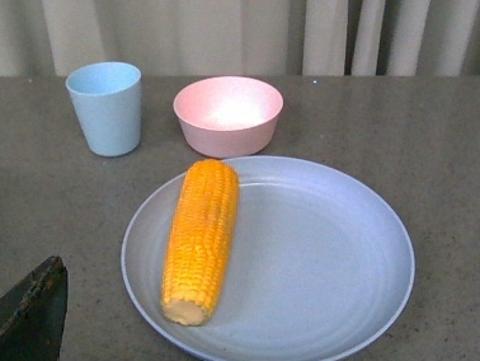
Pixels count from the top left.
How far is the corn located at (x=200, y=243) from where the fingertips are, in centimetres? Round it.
approx. 28 centimetres
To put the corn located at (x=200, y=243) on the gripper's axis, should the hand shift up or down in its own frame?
down
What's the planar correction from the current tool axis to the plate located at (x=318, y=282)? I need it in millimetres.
57 millimetres to the right, then 213 millimetres down
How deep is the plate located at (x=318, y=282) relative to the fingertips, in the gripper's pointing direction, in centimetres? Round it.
approx. 21 centimetres
